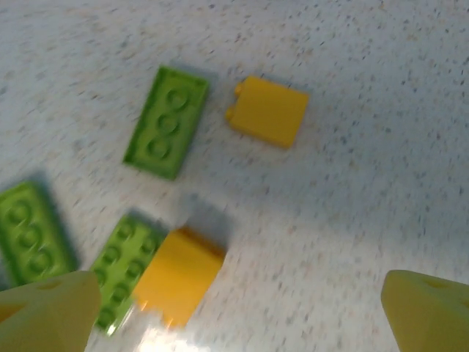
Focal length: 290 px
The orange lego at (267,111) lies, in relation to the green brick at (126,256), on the right side of it in the image.
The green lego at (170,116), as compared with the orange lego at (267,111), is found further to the left in the image.
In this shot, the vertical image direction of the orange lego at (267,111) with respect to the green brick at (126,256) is up.
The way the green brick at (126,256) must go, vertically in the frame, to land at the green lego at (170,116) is up.
